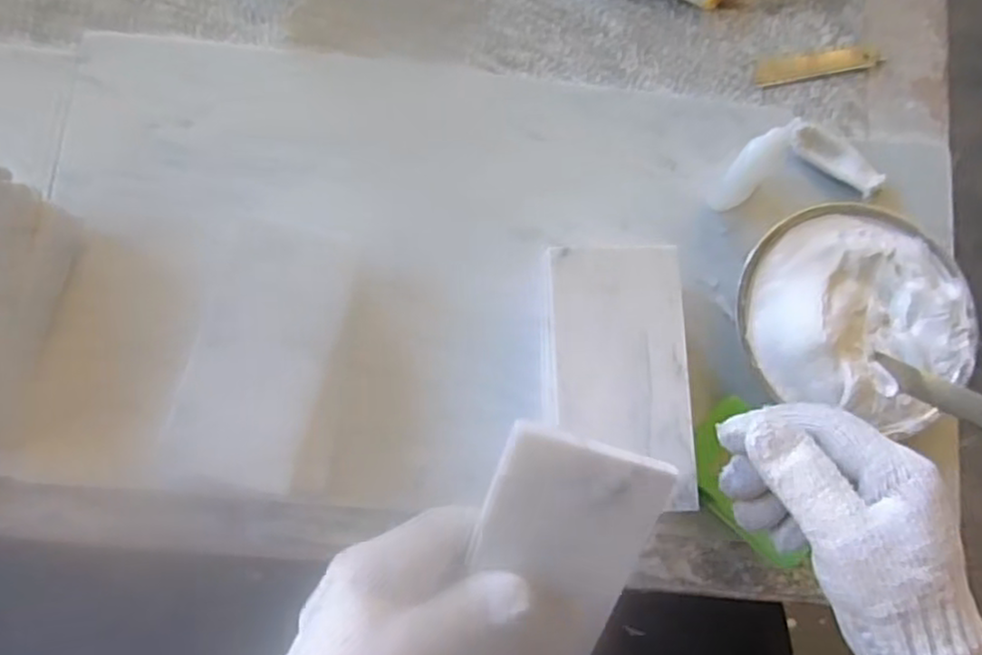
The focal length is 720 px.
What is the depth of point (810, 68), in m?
0.531
